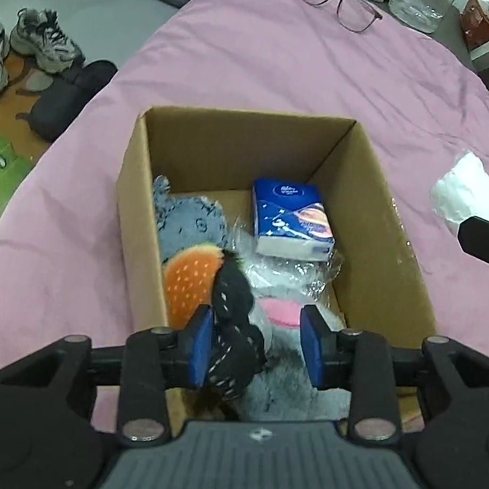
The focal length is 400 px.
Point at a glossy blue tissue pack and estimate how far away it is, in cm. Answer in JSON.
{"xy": [291, 216], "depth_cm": 27.3}
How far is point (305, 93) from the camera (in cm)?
41.7
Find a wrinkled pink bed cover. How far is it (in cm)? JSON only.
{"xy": [264, 41], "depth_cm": 43.3}
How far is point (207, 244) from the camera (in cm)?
24.5
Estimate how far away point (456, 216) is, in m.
0.178
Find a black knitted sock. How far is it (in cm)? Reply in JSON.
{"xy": [232, 322], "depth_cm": 15.0}
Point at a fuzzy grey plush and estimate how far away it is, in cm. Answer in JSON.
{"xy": [184, 221], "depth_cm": 26.5}
